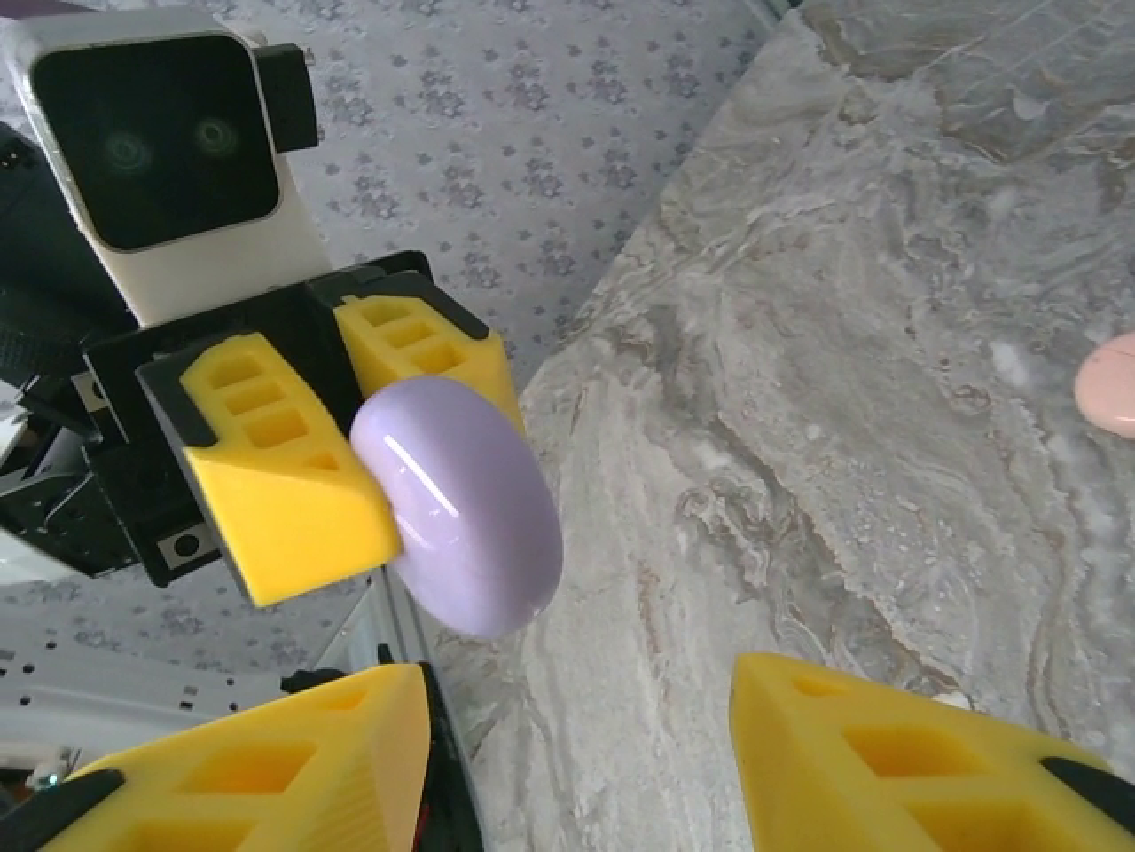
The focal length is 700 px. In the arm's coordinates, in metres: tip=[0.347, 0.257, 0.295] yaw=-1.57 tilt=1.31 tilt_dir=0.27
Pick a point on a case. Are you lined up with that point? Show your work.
Case: at (465, 506)
Where the gripper would land, going straight down: below the picture
Error right in the picture ~ -0.005 m
Error up in the picture ~ 0.023 m
Picture right, in the arm's axes = (cos(yaw), sin(yaw)) = (cos(-1.57), sin(-1.57)) = (0.001, -1.000)
Picture up, in the arm's axes = (-sin(yaw), cos(yaw)) = (1.000, 0.001)
Move = error right * picture right + error up * picture up = -0.005 * (0.001, -1.000) + 0.023 * (1.000, 0.001) = (0.023, 0.005) m
Target = tip + move = (0.347, 0.257) + (0.023, 0.005) = (0.370, 0.262) m
Distance to move = sqrt(0.023**2 + 0.005**2) = 0.024 m
Lined up (within 0.02 m)? 0.024 >= 0.02, so no
